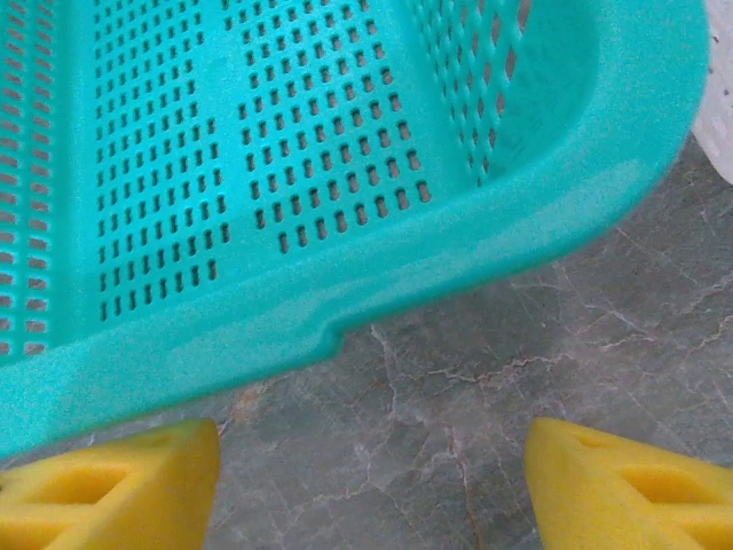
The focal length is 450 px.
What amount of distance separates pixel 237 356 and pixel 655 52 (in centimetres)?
7.2

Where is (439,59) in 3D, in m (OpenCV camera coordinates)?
(0.025, -0.079, 0.166)

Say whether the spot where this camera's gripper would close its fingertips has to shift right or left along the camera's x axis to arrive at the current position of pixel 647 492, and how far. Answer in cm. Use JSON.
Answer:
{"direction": "right", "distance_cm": 4.5}

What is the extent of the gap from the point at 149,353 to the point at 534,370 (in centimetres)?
12.2

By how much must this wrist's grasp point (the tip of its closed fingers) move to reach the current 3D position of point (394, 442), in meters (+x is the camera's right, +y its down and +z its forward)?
(0.008, 0.026, 0.066)

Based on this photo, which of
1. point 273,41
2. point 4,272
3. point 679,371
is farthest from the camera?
point 273,41

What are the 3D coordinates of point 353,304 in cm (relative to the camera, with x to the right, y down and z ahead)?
(-0.3, 0.5, 6.4)

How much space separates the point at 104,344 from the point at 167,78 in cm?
21.4

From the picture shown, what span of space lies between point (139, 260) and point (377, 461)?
145 millimetres

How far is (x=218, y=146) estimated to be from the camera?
21.8 cm

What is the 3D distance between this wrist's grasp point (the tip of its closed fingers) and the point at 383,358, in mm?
75

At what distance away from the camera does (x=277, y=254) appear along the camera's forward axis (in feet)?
0.624

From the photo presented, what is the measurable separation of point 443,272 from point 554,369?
0.107 metres

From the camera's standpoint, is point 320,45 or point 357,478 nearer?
point 357,478

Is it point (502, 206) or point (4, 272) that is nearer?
point (502, 206)

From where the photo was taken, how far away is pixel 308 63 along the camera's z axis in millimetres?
214

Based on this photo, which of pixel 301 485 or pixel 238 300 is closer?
pixel 238 300

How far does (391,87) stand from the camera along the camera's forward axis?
19.5 centimetres

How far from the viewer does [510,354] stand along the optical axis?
155 millimetres

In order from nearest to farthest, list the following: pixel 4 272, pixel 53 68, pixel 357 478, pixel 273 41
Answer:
pixel 357 478 < pixel 4 272 < pixel 273 41 < pixel 53 68

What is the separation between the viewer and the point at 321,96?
0.206 meters

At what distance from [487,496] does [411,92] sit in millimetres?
158

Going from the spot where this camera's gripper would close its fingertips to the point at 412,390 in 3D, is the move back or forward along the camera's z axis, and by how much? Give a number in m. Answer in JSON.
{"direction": "forward", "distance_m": 0.069}

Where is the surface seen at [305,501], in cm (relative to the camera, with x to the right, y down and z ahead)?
(-2.4, 8.4, 16.4)

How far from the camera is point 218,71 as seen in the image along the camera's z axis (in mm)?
232

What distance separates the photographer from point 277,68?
219 millimetres

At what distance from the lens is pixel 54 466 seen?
0.071 meters
